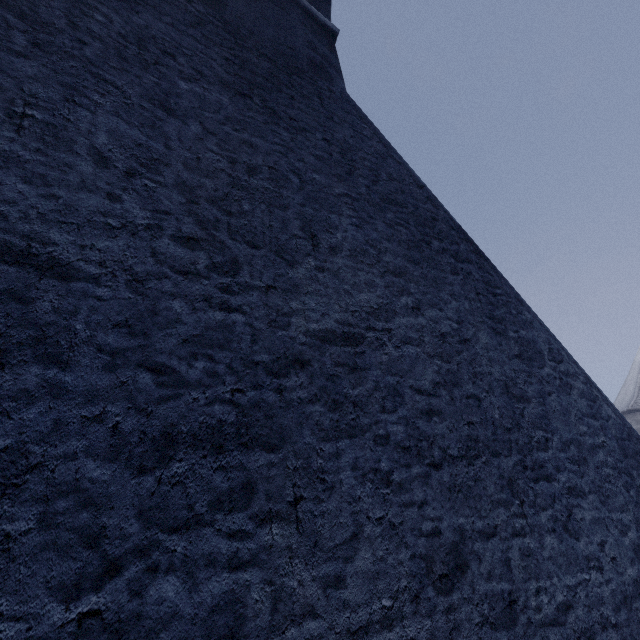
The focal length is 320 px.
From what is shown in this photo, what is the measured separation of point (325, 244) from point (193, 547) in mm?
2159

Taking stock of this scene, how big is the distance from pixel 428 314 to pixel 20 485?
2807mm

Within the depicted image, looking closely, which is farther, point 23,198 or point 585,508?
point 585,508

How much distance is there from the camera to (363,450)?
210 cm

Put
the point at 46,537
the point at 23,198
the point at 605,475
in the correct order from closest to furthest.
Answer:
the point at 46,537
the point at 23,198
the point at 605,475

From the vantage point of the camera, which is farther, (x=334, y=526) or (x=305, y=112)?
(x=305, y=112)

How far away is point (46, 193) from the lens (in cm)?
174

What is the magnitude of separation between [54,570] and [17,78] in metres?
2.59

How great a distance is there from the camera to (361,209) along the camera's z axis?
120 inches

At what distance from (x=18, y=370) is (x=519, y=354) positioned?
3.84 meters

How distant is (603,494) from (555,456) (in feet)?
2.14

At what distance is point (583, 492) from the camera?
2.88m

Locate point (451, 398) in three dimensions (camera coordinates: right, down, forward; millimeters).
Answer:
(1076, 642, 2617)

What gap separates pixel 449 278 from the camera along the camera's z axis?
10.6 ft

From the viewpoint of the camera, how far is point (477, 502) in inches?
91.9

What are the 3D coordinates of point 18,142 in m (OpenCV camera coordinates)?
(-1.65, -0.97, 1.76)

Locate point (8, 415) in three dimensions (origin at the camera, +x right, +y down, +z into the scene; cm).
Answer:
(-132, 40, 135)

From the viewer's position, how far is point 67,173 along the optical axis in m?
1.84

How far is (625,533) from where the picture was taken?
9.55 ft

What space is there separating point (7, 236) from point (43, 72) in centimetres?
120

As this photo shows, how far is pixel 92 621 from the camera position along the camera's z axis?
4.18 feet

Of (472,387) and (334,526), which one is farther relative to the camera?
(472,387)

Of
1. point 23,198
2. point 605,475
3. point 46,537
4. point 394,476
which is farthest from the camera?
point 605,475
